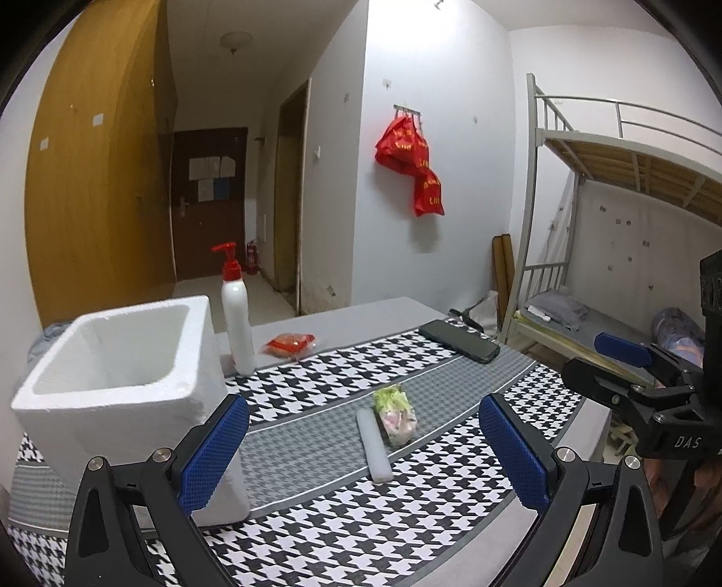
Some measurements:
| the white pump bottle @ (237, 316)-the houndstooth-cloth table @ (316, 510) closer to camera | The houndstooth-cloth table. |
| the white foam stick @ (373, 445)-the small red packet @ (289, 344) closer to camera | The white foam stick. |
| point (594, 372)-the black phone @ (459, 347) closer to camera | Point (594, 372). |
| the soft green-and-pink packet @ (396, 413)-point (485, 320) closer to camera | The soft green-and-pink packet @ (396, 413). |
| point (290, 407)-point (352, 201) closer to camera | Point (290, 407). |
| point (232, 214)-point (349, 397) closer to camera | Point (349, 397). |
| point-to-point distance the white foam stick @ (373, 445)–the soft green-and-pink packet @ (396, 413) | 1.8 in. |
